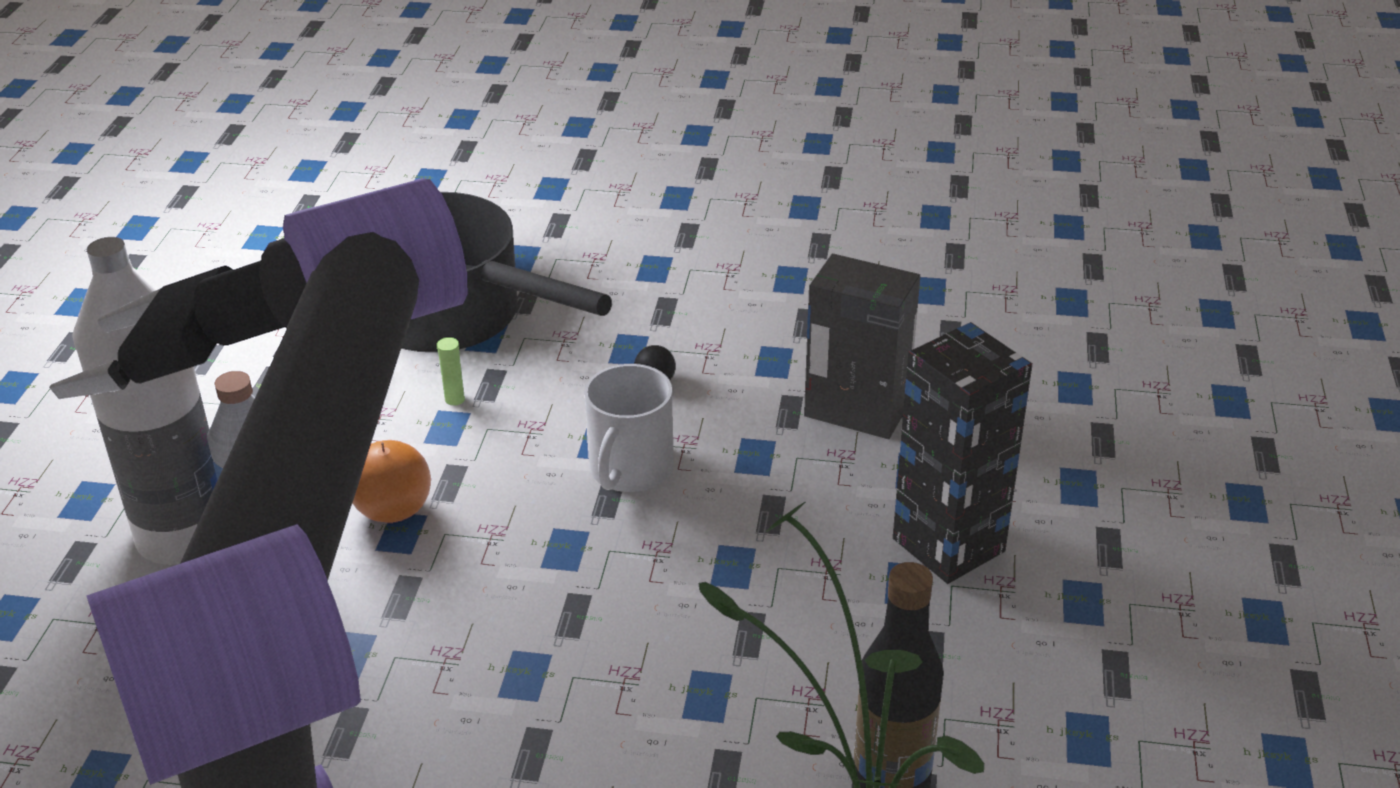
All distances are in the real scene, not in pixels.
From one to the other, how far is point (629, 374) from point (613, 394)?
0.027 metres

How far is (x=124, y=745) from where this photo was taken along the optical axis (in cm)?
131.8

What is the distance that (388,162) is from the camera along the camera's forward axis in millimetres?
2042

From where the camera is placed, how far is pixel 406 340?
1.725 metres

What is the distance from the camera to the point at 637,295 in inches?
71.24

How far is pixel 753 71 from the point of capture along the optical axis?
2.225 metres

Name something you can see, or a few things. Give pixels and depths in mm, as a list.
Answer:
- bottle [146, 420]: 1381 mm

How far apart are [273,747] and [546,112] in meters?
1.457

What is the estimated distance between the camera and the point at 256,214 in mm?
1949

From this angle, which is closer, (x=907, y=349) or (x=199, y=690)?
(x=199, y=690)

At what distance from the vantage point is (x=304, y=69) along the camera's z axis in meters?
2.242

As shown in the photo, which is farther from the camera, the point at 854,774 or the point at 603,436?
the point at 603,436

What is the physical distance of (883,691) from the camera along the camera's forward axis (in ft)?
3.837

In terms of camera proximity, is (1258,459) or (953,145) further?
(953,145)

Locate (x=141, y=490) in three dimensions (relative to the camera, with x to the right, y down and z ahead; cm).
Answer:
(-48.4, 8.4, 142.8)

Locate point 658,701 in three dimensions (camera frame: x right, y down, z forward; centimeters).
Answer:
(-3.4, 25.2, 135.0)

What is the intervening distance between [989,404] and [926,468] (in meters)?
0.096

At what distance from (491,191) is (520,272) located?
354 millimetres
